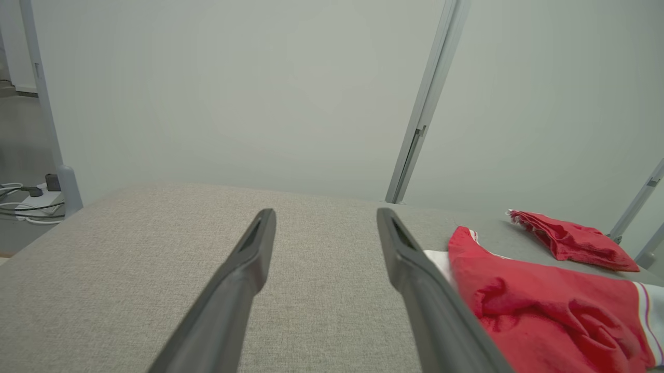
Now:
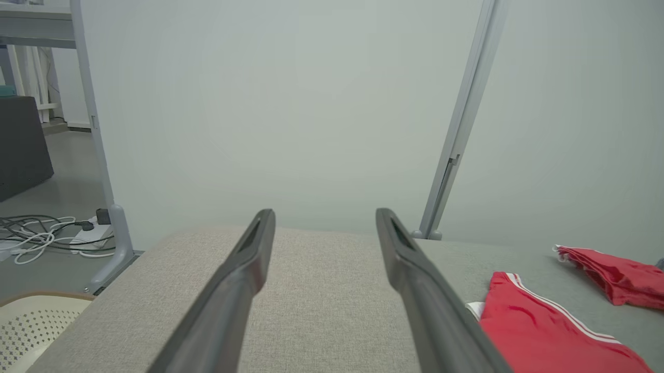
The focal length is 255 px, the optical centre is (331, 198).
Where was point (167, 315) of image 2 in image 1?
[106, 255]
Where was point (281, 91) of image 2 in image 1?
[247, 46]
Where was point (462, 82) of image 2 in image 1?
[432, 51]
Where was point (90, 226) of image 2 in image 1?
[38, 192]
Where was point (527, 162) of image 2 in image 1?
[489, 137]
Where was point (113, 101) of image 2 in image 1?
[59, 47]
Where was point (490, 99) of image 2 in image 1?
[458, 71]
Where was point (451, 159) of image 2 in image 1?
[418, 130]
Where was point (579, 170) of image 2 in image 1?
[537, 147]
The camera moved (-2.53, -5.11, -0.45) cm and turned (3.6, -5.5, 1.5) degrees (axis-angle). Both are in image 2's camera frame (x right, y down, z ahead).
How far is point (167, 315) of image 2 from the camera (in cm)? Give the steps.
Same point in image 1: (106, 255)
Lens distortion: too large to triangulate
Estimated depth ≈ 29.1 cm
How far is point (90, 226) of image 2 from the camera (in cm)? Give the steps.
Same point in image 1: (38, 192)
Lens distortion: too large to triangulate
Estimated depth ≈ 101.1 cm
